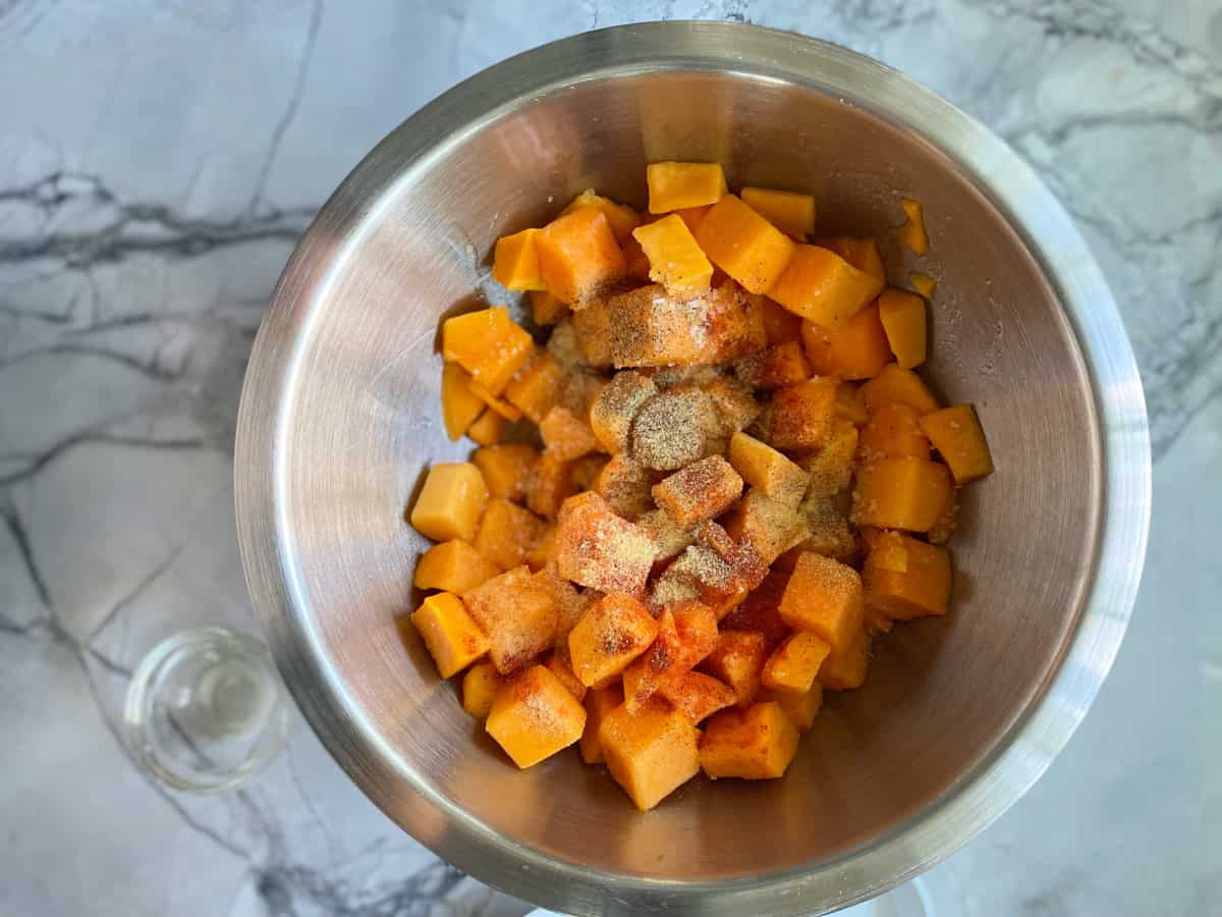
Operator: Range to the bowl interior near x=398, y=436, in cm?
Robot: Maybe 48.2 cm.
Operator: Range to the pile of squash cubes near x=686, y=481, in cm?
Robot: Maybe 46.0 cm.
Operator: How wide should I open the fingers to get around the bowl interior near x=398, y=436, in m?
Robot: 0.237 m
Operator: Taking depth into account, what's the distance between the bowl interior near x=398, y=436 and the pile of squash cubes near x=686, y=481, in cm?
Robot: About 9.1 cm, straight-line.
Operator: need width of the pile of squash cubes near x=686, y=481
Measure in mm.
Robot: Probably around 179 mm.
